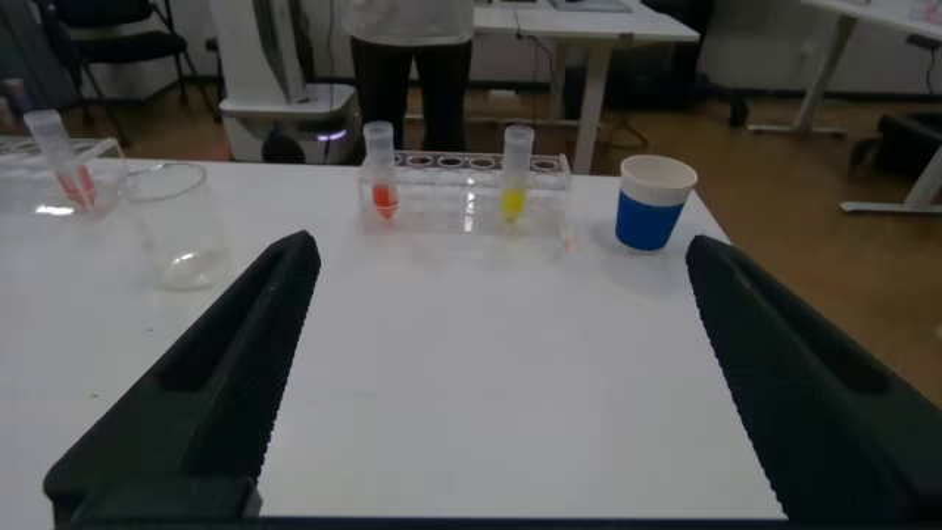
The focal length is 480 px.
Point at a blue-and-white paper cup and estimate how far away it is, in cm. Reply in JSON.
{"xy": [658, 178], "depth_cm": 51.6}
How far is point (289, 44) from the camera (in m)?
2.139
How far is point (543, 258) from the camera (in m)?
0.532
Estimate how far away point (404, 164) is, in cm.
56.7
